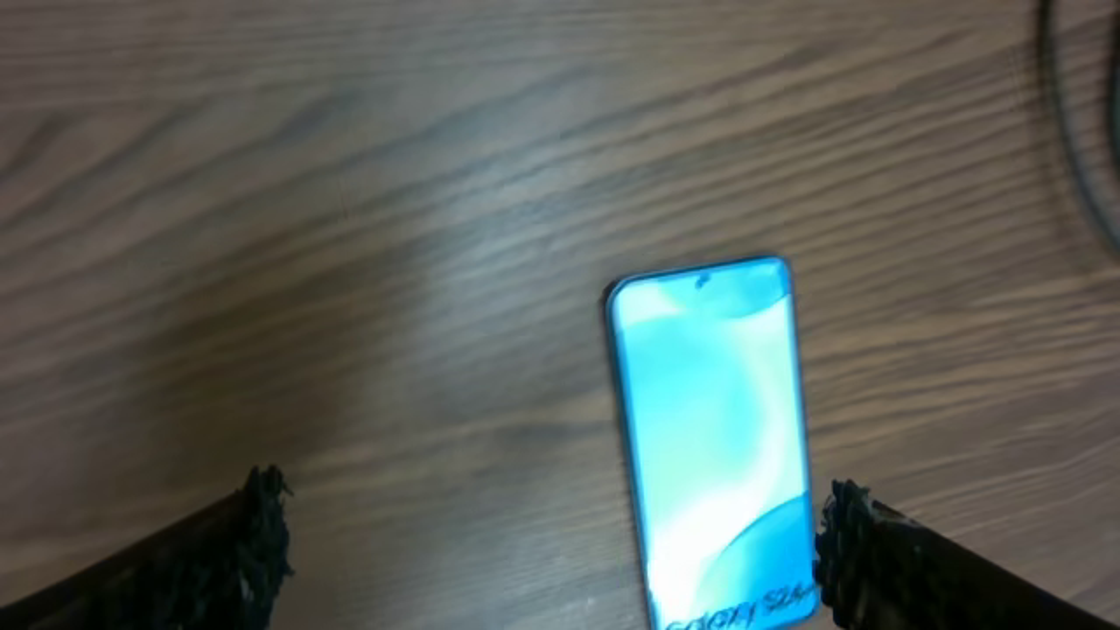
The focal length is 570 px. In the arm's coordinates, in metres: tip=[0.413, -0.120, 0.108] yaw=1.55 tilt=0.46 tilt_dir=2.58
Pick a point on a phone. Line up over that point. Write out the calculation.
Phone: at (702, 326)
Spot straight below the gripper: (480, 386)
Offset right in the image ≈ 0.083 m
Offset up in the image ≈ 0.022 m
Image right, in the arm's axes = (cos(yaw), sin(yaw)) = (cos(1.55), sin(1.55)) = (0.021, 1.000)
Image up, in the arm's axes = (-sin(yaw), cos(yaw)) = (-1.000, 0.021)
Move = offset right × image right + offset up × image up = 0.083 × (0.021, 1.000) + 0.022 × (-1.000, 0.021) = (-0.020, 0.083) m
New position = tip + move = (0.413, -0.120) + (-0.020, 0.083) = (0.393, -0.037) m
Length of the move = √((-0.020)² + 0.083²) = 0.085 m
Lined up before the move (within 0.02 m)? 0.085 ≥ 0.02, so no
